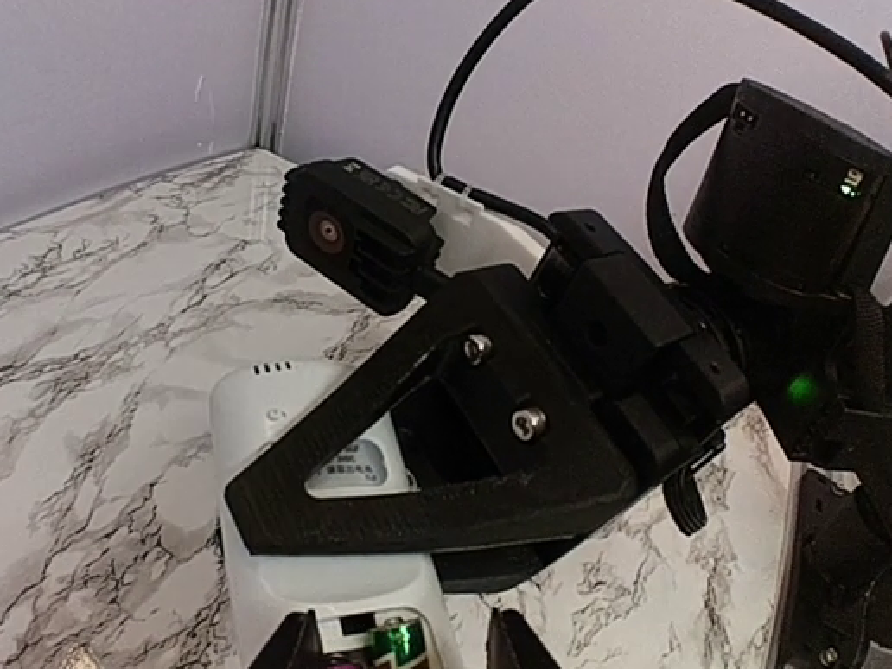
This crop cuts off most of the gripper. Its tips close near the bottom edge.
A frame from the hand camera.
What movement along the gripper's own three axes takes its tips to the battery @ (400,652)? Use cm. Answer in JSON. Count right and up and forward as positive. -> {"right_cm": -0.1, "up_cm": -0.9, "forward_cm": 0.3}
